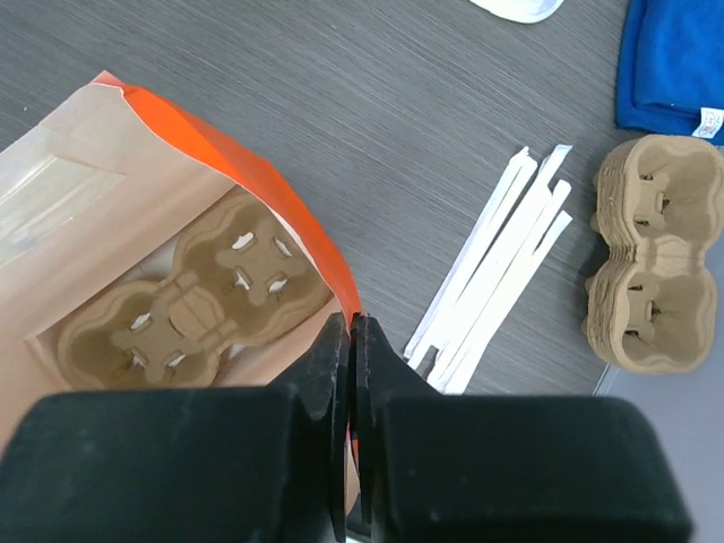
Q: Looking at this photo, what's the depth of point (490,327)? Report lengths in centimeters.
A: About 43.6 centimeters
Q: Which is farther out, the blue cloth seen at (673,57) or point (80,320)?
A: The blue cloth seen at (673,57)
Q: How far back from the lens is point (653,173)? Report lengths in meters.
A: About 0.424 meters
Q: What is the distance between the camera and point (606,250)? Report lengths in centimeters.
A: About 46.6 centimeters
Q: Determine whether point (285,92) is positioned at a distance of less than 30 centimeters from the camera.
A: No
